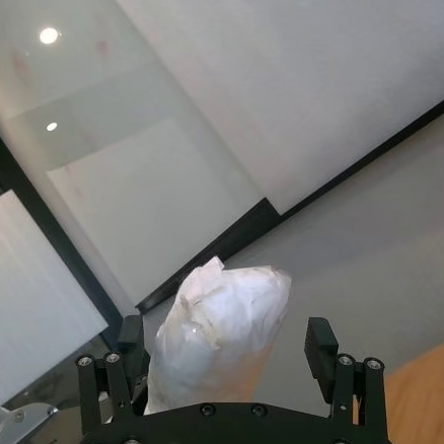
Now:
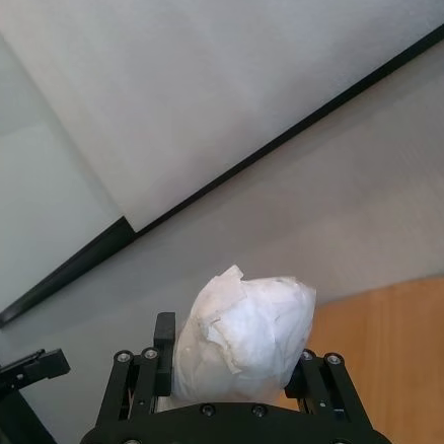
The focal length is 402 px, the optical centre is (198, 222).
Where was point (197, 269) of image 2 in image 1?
[355, 256]
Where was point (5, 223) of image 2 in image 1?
[144, 215]
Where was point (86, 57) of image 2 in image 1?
[220, 26]
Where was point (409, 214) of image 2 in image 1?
out of view
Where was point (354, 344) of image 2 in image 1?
out of view
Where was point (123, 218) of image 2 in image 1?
[265, 200]
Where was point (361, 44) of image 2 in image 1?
out of view
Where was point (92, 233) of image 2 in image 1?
[231, 220]
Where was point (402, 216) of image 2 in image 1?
out of view
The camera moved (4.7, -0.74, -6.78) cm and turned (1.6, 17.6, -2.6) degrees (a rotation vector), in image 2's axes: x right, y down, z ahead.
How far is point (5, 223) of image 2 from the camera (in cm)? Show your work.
In image 1: (144, 215)
Lens distortion: small
Corrected for the turn = (144, 215) rotated by (-1.6, -17.6, 2.6) degrees = (9, 221)
Parallax in x = 9 − 5 = 4 px, too small to triangulate
Depth ≈ 122.7 cm
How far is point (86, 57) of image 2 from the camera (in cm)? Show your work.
In image 1: (220, 26)
Lens distortion: small
Corrected for the turn = (220, 26) rotated by (-1.6, -17.6, 2.6) degrees = (104, 33)
Parallax in y = 33 − 57 = -24 px
Pixels from centre = 33 − 222 = -189 px
Depth = (focal length × move down − pixels from centre × move ahead) ÷ parallax = (402 × (-0.74) − (-189) × (-6.78)) ÷ (-24) = (-297.48 − 1281.42) ÷ (-24) = -1578.9 ÷ (-24) = 65.8 cm
